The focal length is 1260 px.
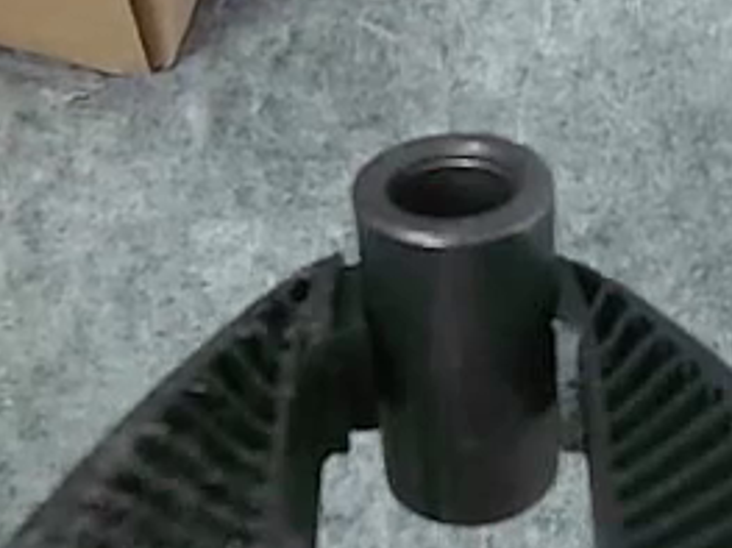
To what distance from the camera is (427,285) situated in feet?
0.396

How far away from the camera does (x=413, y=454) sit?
0.135m

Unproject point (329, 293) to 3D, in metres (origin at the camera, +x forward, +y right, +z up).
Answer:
(0.129, -0.004, -0.002)

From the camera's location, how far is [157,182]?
0.257 m

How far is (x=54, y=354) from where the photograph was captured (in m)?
0.250

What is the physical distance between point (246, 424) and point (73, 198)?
0.502 feet

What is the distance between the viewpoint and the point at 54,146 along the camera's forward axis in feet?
0.839

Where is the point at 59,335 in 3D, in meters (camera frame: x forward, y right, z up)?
(0.251, -0.057, -0.011)

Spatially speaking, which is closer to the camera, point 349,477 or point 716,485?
point 716,485

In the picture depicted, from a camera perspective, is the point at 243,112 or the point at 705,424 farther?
the point at 243,112

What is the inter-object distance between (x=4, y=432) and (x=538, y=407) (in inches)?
5.62

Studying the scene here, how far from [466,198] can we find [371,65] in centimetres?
13.6

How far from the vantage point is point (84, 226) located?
25.4 centimetres

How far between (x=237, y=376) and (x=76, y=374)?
5.50 inches

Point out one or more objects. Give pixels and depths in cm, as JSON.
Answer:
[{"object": "dark sleeve", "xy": [455, 421], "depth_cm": 13.0}]

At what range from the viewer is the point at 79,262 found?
253 mm

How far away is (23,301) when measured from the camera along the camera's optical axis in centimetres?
25.1
